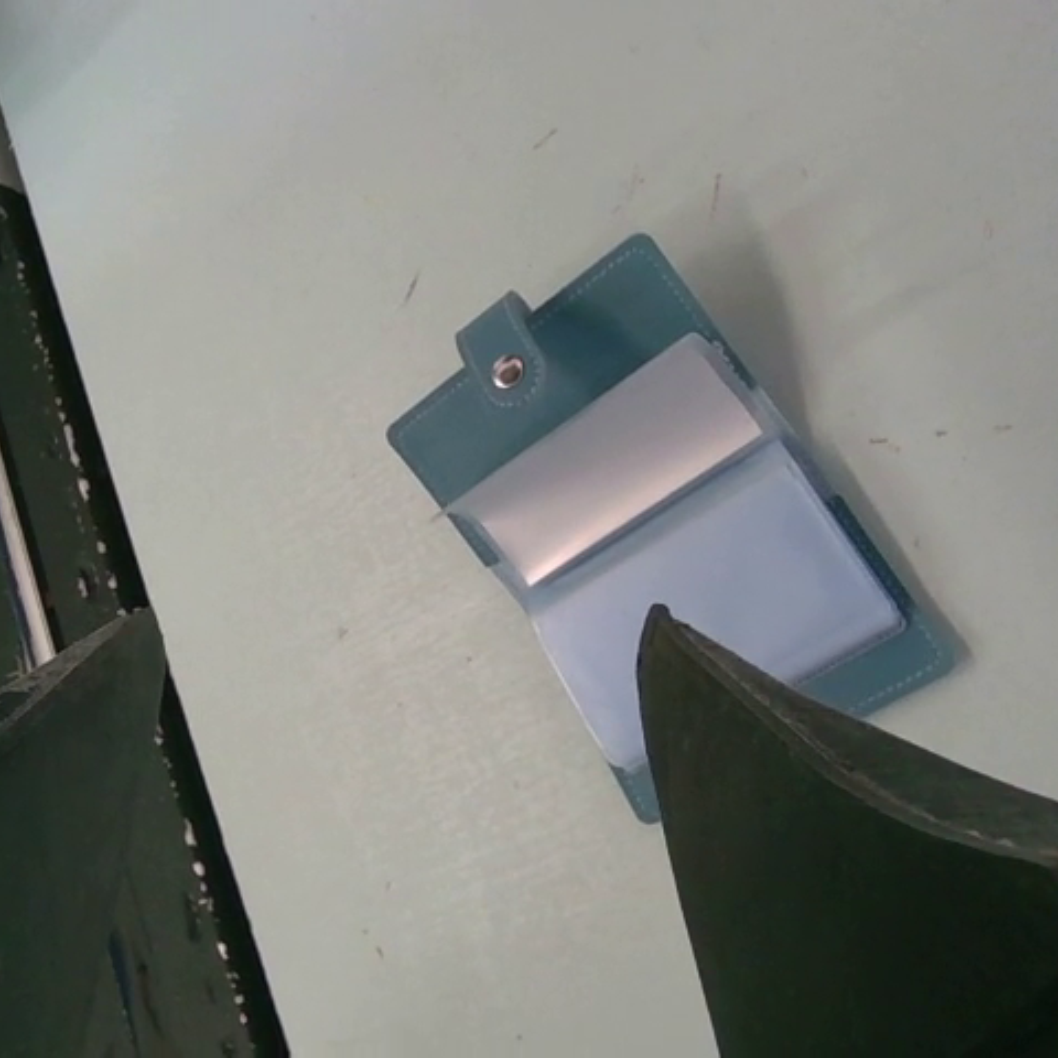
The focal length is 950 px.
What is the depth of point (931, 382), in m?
0.273
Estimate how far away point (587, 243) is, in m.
0.328
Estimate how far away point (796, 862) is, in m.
0.089
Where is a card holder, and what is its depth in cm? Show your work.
Location: (602, 452)
Edge pixels: (528, 614), (795, 438)
Size in the image = √((795 - 528)² + (614 - 438)²) = 320 px
Real size ≈ 9.9 cm
Distance from the camera = focal length × real size / size in the image = 950 × 9.9 / 320 = 29.4 cm
